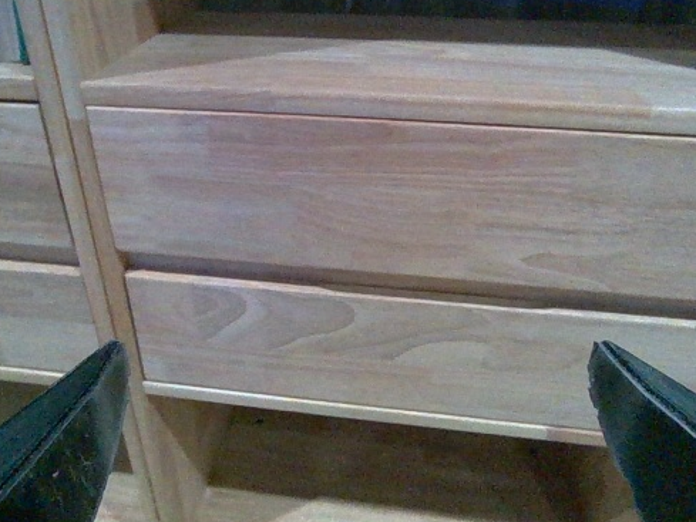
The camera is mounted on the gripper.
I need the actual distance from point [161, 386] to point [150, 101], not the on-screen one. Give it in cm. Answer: The distance is about 30.3 centimetres.
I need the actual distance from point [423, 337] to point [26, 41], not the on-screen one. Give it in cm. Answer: The distance is about 38.9 centimetres.
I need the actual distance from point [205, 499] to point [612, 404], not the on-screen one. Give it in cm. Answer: The distance is about 85.8 centimetres.
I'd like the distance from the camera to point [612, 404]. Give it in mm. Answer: Roughly 99 millimetres from the viewpoint.
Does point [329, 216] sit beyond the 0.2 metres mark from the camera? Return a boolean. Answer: True
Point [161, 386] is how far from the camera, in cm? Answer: Depth: 57.2 centimetres.
